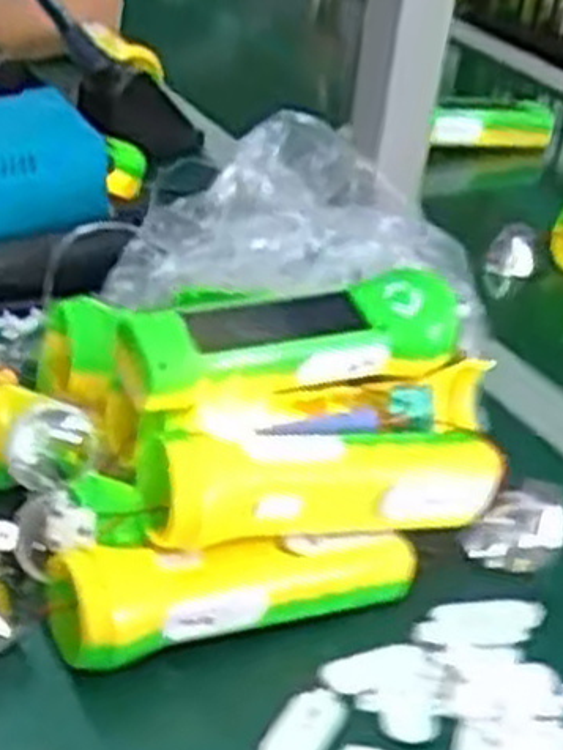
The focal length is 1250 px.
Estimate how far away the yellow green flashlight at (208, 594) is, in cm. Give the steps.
Endpoints: (45, 625), (406, 539)
True size ≈ 16.4 cm
Size in pixels = sqrt((406 - 45)^2 + (625 - 539)^2) = 371 px
Distance = focal length * true size / size in pixels = 1250 * 16.4 / 371 = 55.3 cm
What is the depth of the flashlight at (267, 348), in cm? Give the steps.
Endpoints: (118, 360), (458, 317)
True size ≈ 16.0 cm
Size in pixels = sqrt((458 - 118)^2 + (360 - 317)^2) = 343 px
Distance = focal length * true size / size in pixels = 1250 * 16.0 / 343 = 58.3 cm
